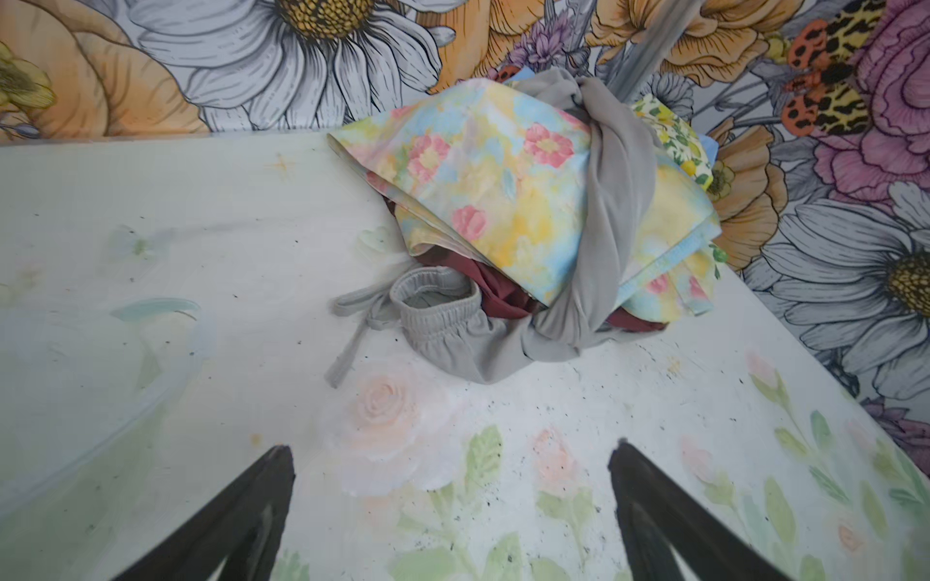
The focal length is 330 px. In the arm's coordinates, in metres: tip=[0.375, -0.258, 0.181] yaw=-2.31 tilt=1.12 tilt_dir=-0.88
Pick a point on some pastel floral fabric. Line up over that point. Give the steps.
Pastel floral fabric: at (493, 191)
Where the gripper would land: (383, 510)
Offset right in the picture ≈ 0.060 m
Offset up in the picture ≈ 0.213 m
Picture right, in the arm's axes = (cos(yaw), sin(yaw)) = (cos(-2.31), sin(-2.31)) = (-0.674, -0.739)
Picture up, in the arm's axes = (-sin(yaw), cos(yaw)) = (0.739, -0.674)
Move = offset right · picture right + offset up · picture up = 0.060 · (-0.674, -0.739) + 0.213 · (0.739, -0.674) = (0.117, -0.188) m
Target = tip + move = (0.375, -0.258) + (0.117, -0.188) = (0.492, -0.446) m
Length of the move = √(0.117² + (-0.188)²) = 0.221 m
Lined up to begin with (within 0.02 m)? 0.221 ≥ 0.02, so no
